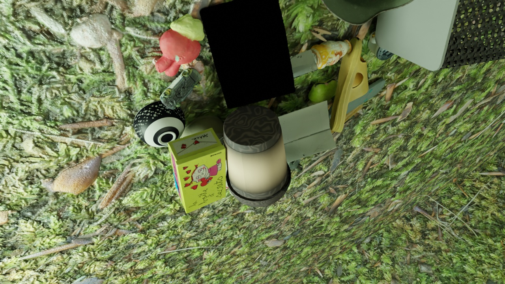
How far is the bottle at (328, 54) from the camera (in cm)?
93.4
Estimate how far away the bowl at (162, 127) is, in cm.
85.2
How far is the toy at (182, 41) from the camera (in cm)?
72.6
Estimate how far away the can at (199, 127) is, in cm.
95.3
